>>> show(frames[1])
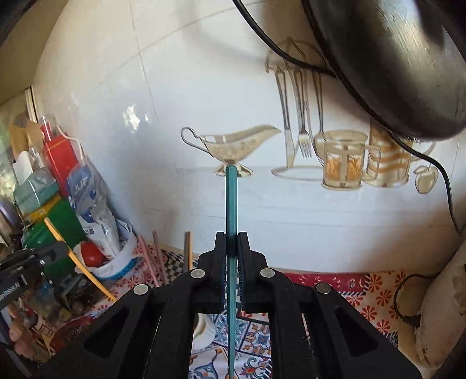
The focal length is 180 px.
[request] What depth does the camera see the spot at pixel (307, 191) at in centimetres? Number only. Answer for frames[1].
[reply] 21.9
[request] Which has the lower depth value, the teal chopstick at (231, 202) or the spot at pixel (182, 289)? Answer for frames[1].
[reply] spot at pixel (182, 289)
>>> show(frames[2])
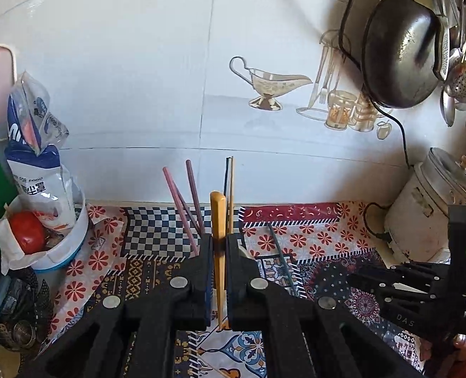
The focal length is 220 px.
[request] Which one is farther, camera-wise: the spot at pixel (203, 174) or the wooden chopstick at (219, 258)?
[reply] spot at pixel (203, 174)
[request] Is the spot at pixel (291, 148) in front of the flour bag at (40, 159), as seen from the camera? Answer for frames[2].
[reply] No.
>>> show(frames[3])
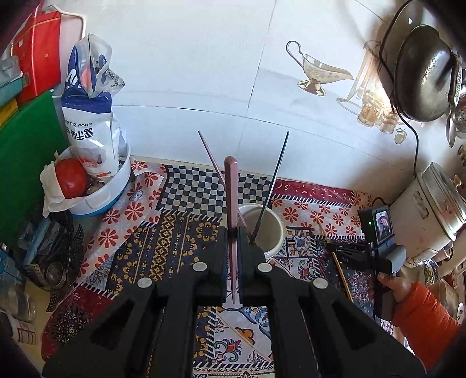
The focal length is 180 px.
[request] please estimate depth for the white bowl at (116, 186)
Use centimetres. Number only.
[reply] 25.9
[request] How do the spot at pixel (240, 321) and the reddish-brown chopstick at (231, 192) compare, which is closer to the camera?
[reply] reddish-brown chopstick at (231, 192)
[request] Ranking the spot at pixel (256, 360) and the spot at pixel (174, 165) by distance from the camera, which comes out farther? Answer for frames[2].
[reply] spot at pixel (174, 165)
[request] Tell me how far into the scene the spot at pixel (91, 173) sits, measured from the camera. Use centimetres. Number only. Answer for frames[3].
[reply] 22.9
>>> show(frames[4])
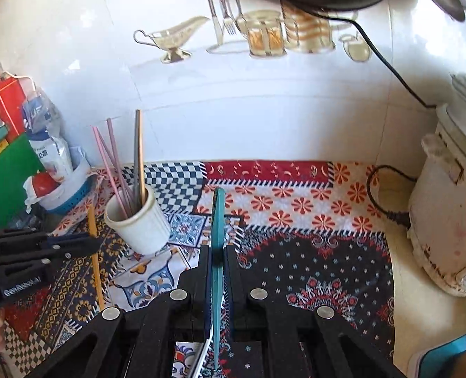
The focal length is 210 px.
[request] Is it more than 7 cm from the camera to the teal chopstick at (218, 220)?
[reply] Yes.
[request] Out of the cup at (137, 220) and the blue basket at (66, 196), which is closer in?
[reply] cup
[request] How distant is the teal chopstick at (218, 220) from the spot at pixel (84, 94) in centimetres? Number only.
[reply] 45.6
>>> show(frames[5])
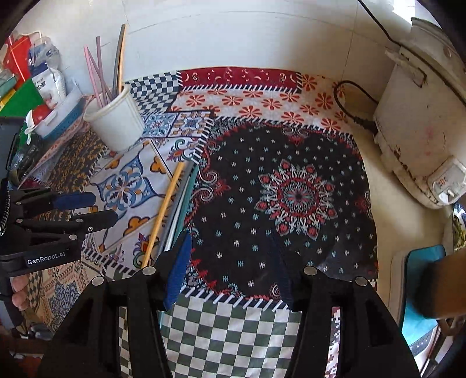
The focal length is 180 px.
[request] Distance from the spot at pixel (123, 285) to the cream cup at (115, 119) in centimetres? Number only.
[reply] 24.7
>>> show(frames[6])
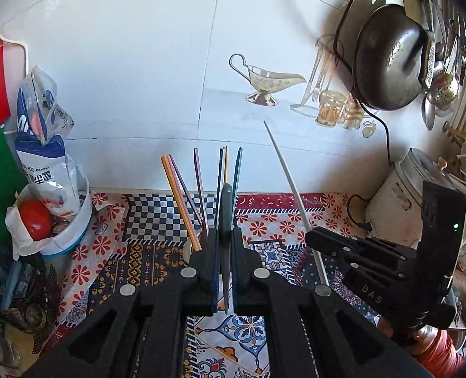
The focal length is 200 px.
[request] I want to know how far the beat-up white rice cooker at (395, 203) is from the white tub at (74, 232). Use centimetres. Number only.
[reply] 69.2
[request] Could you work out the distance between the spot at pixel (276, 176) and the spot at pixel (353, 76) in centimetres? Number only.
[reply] 26.7
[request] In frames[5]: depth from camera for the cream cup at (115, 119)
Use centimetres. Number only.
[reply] 21.7
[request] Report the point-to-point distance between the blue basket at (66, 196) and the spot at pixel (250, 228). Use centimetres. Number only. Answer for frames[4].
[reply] 42.5
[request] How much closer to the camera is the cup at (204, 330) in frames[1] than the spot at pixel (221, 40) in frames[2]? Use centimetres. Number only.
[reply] 3.6
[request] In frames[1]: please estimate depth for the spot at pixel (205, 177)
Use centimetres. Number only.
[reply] 26.8
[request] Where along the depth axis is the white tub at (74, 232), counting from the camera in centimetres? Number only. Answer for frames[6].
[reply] 24.3
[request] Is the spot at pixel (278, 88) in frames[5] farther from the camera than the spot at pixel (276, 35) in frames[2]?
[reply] Yes.
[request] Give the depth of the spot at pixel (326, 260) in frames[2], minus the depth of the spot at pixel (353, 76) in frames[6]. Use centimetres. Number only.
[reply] 16.9
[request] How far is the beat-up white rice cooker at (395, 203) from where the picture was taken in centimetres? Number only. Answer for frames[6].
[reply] 37.8
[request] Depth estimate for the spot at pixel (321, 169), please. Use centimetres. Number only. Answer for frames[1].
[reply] 19.7
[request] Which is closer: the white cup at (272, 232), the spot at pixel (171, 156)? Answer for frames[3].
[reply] white cup at (272, 232)
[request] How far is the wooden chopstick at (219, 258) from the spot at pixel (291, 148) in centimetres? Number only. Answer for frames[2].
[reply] 30.8
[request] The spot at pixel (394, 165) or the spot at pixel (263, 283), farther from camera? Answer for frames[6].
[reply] spot at pixel (394, 165)
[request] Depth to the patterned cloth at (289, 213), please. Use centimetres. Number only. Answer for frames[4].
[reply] 35.5
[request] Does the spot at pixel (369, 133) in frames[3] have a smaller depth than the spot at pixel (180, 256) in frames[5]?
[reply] No.
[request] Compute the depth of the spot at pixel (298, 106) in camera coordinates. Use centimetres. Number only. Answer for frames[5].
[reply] 29.0
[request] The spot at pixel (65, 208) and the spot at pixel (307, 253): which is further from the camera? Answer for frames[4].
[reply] spot at pixel (65, 208)
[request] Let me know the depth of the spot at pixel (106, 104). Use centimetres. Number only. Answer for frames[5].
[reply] 23.2
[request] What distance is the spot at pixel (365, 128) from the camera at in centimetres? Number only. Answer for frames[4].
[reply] 30.6
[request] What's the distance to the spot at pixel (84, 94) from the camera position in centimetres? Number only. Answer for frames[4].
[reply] 36.0
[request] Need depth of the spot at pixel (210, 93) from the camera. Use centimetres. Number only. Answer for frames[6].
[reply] 28.2
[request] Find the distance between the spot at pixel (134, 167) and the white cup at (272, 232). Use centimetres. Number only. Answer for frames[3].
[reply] 27.6
